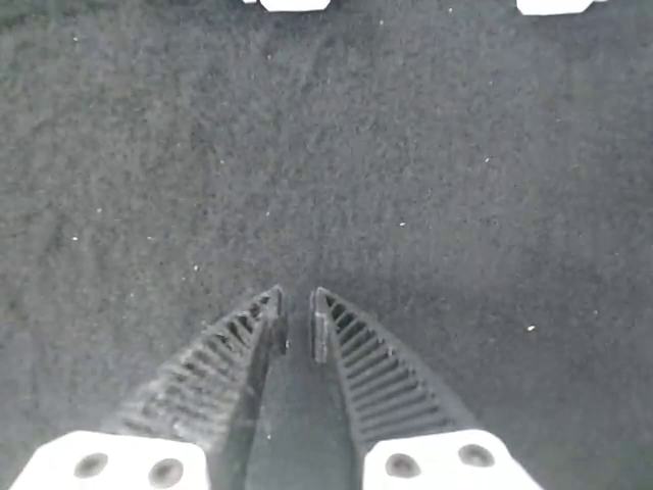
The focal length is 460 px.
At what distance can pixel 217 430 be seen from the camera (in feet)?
0.253

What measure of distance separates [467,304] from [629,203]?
0.054 m

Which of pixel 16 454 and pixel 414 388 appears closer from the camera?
pixel 414 388

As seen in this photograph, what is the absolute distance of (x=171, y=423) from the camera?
79 mm

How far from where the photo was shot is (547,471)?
12.6cm

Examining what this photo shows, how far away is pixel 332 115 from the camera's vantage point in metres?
0.138

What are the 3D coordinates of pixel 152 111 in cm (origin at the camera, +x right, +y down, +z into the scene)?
(-5.1, -3.8, 14.2)

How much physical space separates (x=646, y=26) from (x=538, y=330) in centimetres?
9.6

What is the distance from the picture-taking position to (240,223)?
0.449 feet

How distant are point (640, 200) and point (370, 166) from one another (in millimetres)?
77

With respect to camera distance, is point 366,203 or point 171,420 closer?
point 171,420

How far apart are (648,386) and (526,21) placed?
10.9 centimetres

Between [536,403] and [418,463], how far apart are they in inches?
2.90

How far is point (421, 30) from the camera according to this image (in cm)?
13.9

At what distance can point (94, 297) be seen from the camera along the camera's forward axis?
13.8 centimetres

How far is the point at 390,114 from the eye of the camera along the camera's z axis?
13.7cm

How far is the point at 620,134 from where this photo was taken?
13.4 cm

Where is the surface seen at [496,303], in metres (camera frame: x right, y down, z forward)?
(0.049, 0.018, 0.130)

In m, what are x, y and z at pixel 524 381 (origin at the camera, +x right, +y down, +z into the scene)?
(0.056, 0.039, 0.128)

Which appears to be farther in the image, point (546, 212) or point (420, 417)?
point (546, 212)
